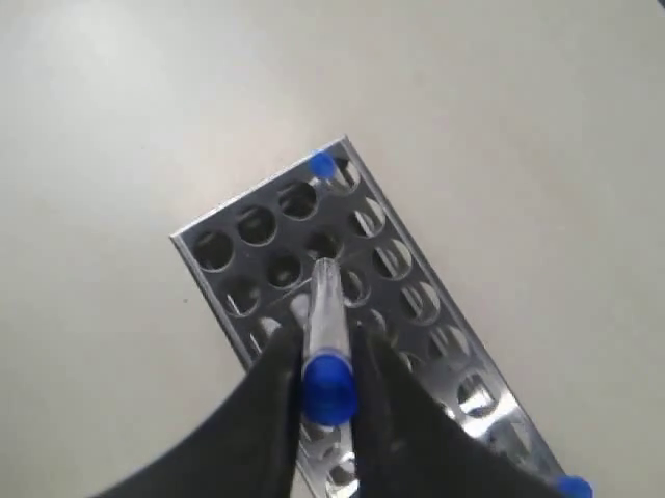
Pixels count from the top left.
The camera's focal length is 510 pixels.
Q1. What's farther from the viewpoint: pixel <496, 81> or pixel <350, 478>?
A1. The more distant is pixel <496, 81>.

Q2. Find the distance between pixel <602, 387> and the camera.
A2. Roughly 34.4 cm.

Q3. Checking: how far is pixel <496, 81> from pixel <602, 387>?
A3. ~22.7 cm

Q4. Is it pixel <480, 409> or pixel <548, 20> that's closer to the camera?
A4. Pretty sure it's pixel <480, 409>.

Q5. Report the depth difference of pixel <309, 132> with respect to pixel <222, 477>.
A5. My estimate is 30.8 cm.

